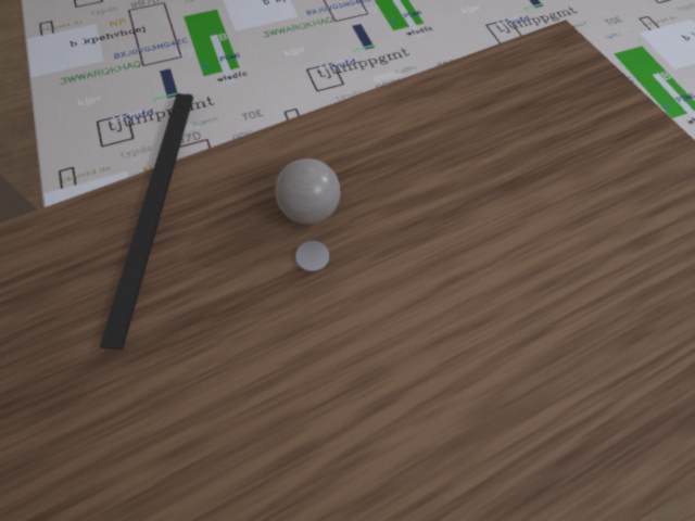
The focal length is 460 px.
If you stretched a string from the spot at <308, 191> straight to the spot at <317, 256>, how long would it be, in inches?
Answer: 2
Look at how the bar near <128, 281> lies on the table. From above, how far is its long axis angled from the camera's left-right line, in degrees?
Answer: 87
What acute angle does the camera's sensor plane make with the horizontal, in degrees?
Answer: 27
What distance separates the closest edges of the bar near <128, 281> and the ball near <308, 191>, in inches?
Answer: 3
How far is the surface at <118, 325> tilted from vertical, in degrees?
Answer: 90
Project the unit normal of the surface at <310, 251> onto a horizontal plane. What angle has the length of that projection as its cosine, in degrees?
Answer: 90
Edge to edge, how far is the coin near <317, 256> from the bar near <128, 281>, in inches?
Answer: 4
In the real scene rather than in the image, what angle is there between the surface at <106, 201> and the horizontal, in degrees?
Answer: 0
